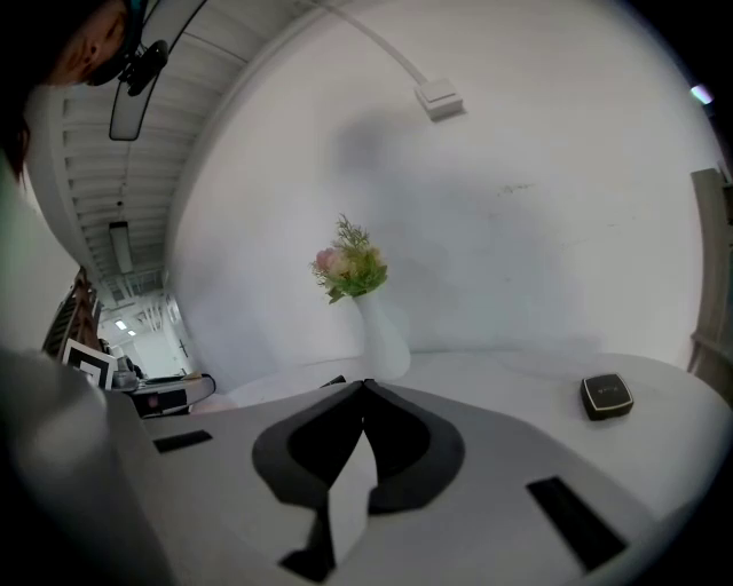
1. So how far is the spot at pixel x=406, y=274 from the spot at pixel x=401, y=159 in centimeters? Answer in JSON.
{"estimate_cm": 27.6}
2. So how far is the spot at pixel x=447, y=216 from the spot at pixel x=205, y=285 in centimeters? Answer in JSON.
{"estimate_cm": 141.1}
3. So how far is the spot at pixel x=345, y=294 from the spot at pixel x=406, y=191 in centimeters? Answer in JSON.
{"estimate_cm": 27.3}
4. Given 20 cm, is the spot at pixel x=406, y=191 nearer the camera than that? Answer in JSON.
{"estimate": false}
